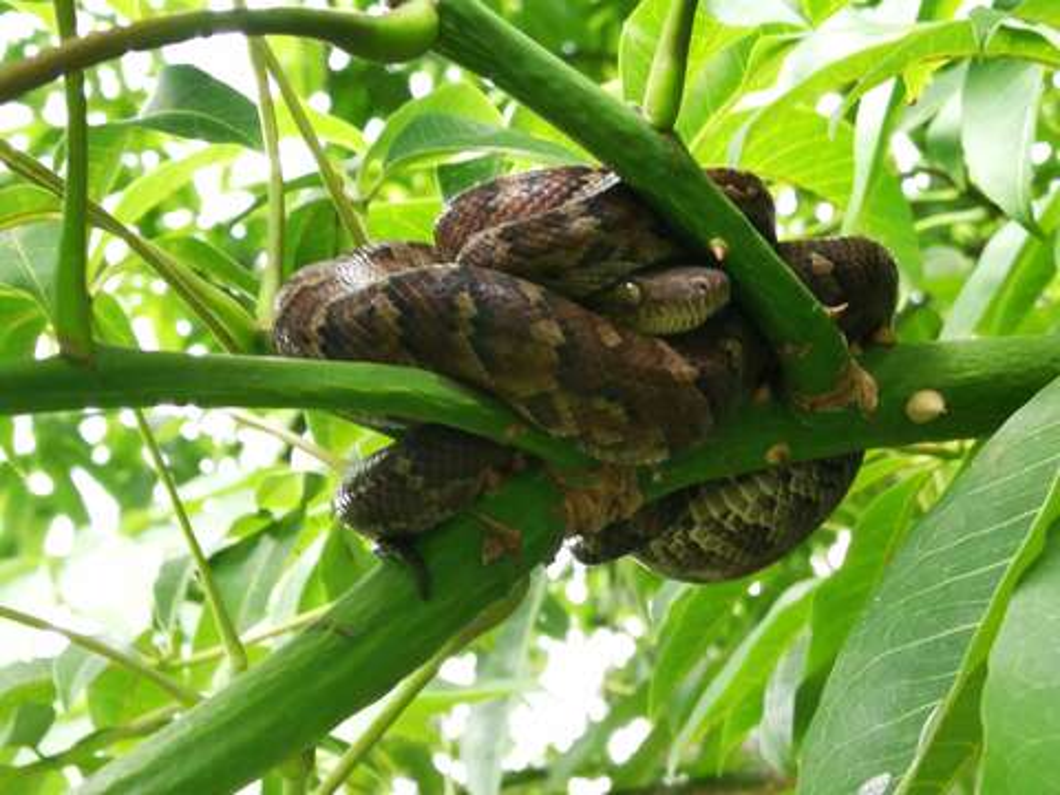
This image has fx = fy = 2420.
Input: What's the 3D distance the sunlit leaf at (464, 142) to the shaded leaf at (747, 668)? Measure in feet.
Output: 1.5 ft
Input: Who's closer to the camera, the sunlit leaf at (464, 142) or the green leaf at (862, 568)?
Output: The sunlit leaf
